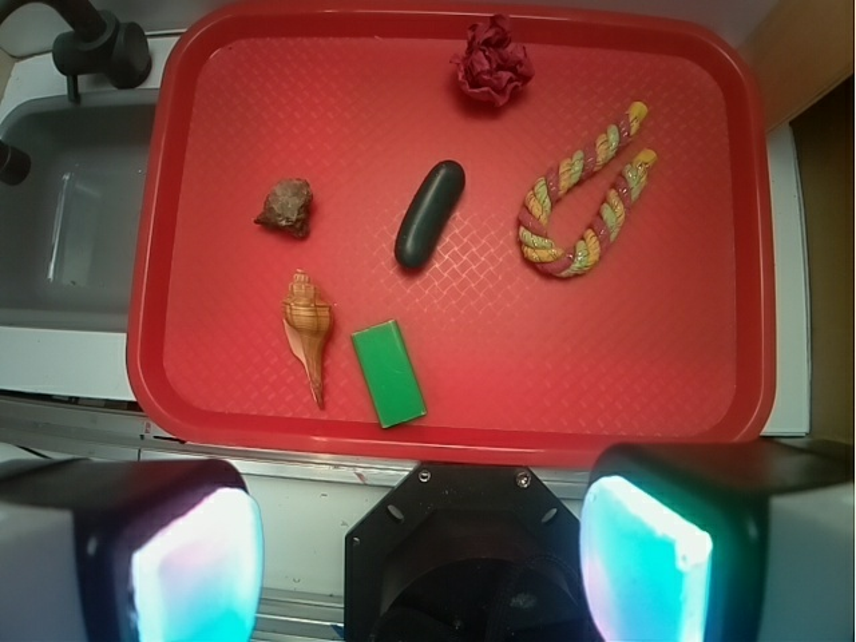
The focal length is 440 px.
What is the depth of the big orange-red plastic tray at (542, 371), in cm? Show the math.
True span ≈ 42.3 cm
Edge pixels: (142, 218), (770, 246)
Apparent span = √((770 - 142)² + (246 - 218)²) = 629 px
Distance = focal length · true span / apparent span = 440 · 42.3 / 629 = 29.6 cm
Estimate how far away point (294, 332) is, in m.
0.272
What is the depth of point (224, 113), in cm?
30.9
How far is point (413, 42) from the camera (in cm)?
30.9
